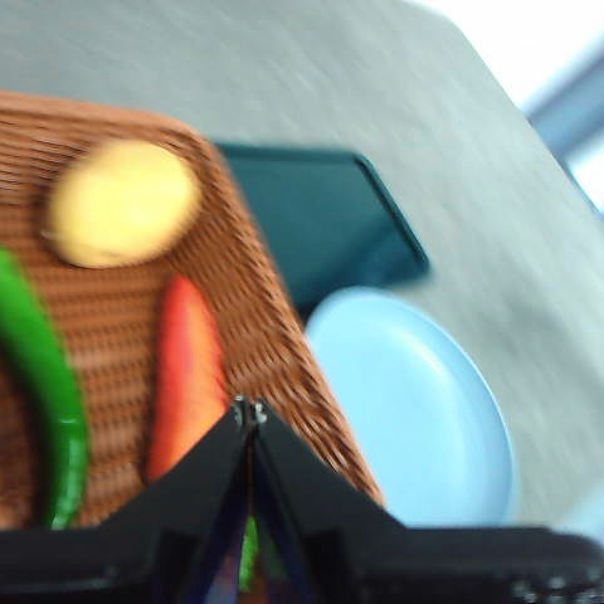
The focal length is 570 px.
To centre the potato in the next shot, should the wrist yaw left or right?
left
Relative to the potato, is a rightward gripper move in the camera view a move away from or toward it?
away from
